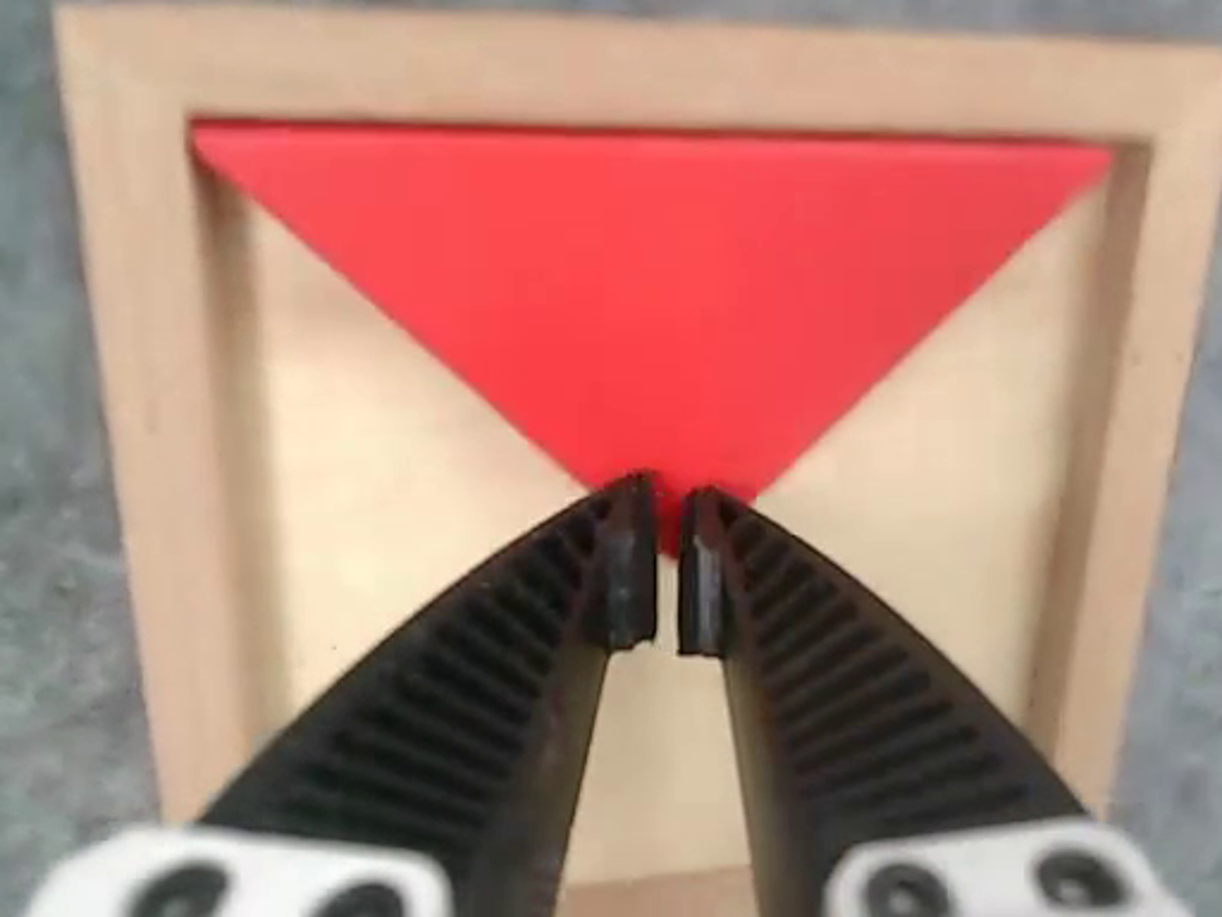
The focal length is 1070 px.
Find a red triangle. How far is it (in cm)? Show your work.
Pixel: (674, 306)
Endpoints: (642, 466), (650, 134)
Span in the image = √((650 − 642)² + (466 − 134)²) = 332 px
True span ≈ 4.0 cm
Distance = focal length × true span ÷ span in the image = 1070 × 4.0 ÷ 332 = 12.9 cm
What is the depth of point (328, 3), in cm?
11.0
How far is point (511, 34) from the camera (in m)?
0.111
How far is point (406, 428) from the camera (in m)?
0.124
